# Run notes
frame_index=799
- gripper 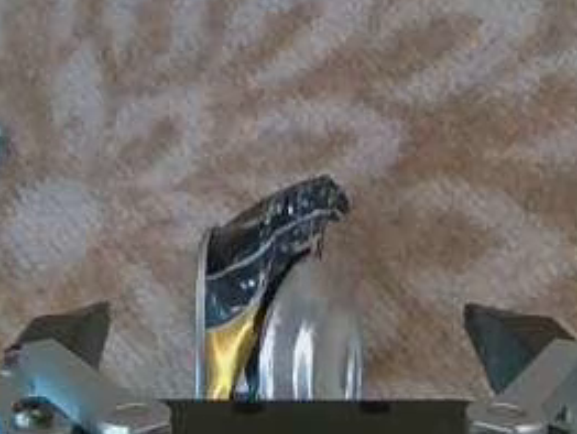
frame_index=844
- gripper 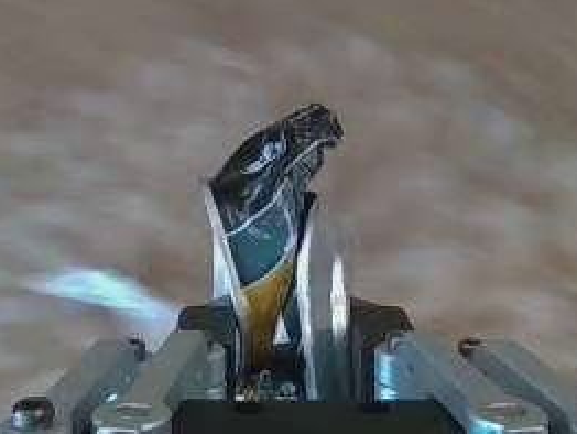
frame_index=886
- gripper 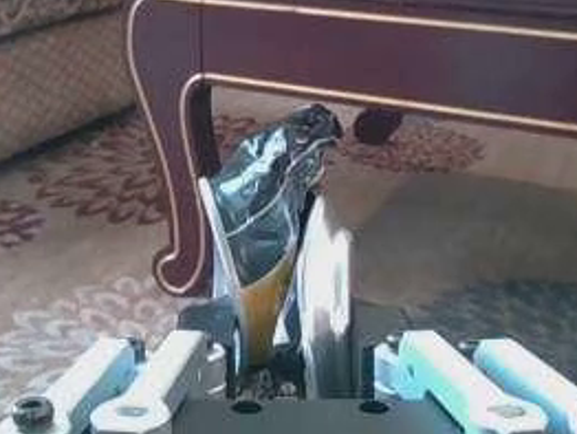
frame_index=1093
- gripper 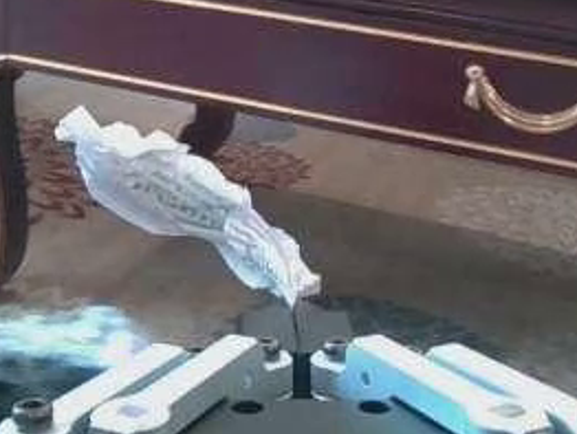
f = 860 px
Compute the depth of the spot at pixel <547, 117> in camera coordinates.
79.1 centimeters
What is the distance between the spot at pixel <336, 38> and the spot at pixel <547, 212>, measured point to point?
94.7 centimeters
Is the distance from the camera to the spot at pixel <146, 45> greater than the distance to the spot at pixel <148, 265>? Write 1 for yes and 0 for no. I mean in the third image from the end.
1
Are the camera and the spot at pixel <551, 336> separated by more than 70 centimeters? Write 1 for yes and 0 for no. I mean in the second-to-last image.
1
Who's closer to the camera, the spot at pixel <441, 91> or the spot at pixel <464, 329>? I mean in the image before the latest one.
the spot at pixel <441, 91>
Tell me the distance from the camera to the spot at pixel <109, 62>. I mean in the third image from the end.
50.0 centimeters
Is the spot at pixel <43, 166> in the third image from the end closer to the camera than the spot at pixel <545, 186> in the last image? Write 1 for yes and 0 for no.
1
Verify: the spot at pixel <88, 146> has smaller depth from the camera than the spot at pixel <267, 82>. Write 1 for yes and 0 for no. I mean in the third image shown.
0
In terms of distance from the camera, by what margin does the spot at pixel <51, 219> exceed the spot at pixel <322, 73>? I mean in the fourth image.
49.6 centimeters
